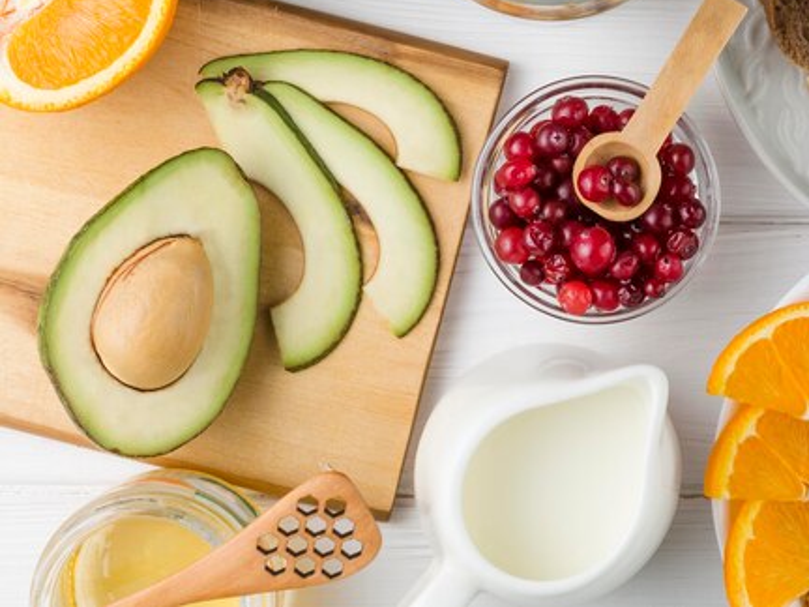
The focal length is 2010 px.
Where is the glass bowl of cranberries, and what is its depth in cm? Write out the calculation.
Pixel: (568, 229)
Opposite edges: (491, 135), (688, 280)
Span in the image = sqrt((688 - 491)^2 + (280 - 135)^2) = 245 px
Actual span: about 8.1 cm
Depth = focal length * actual span / span in the image = 2010 * 8.1 / 245 = 66.5 cm
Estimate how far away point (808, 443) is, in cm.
64.5
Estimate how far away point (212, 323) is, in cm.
68.2
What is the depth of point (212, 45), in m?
0.706
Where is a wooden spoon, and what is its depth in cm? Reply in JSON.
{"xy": [663, 103], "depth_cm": 65.5}
